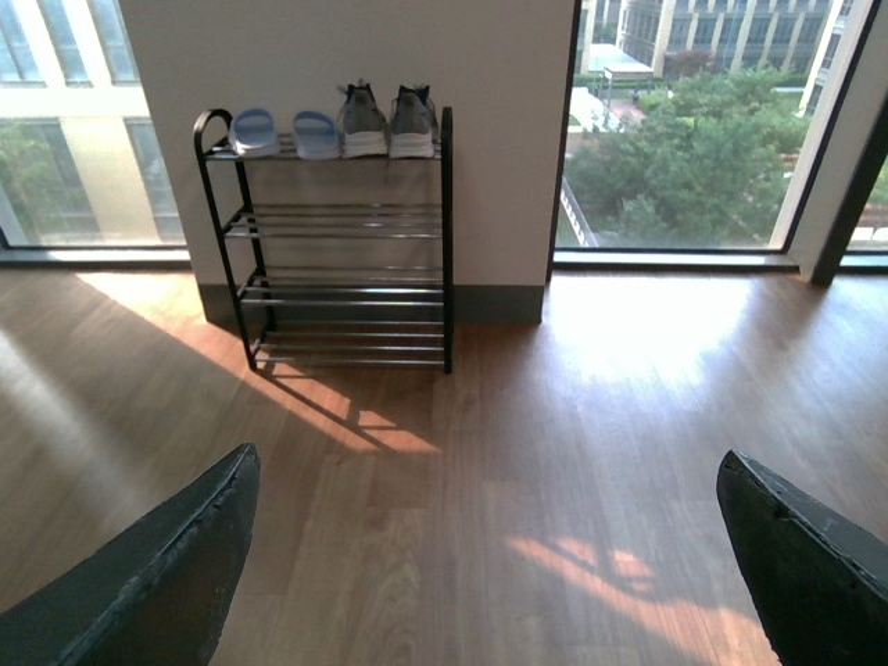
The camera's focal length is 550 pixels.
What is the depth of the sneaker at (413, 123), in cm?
100.1
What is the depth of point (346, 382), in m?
1.244
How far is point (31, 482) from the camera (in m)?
1.007
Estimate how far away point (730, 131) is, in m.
1.527
